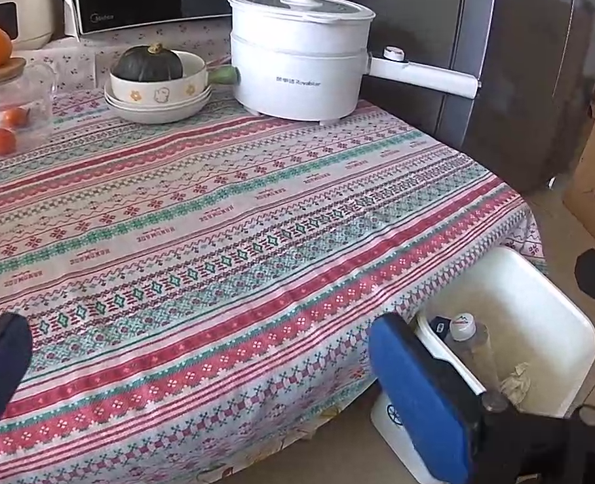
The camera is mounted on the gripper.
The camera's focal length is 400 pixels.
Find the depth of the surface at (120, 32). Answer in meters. The depth is 0.607 m.
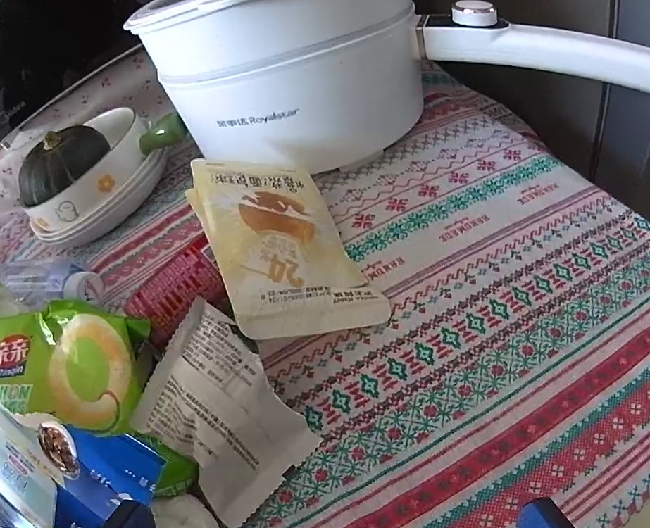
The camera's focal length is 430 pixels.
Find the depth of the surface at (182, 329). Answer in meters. The depth is 0.215 m.
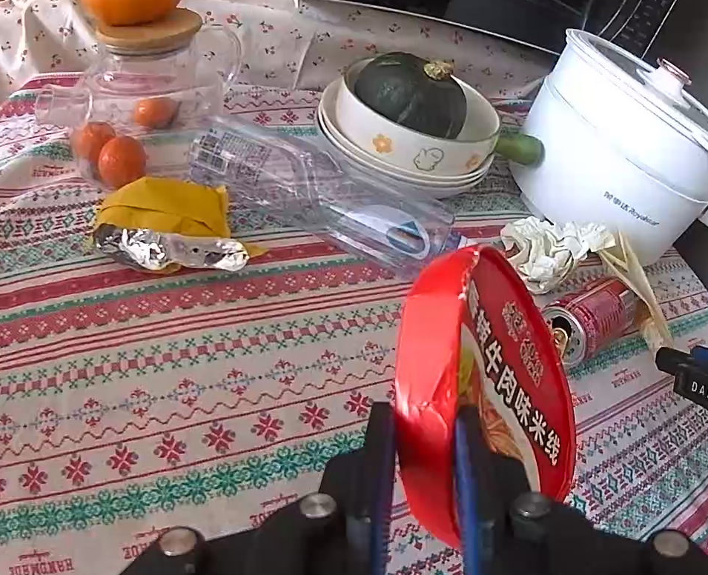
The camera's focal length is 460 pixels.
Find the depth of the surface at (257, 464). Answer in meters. The depth is 0.229 m.
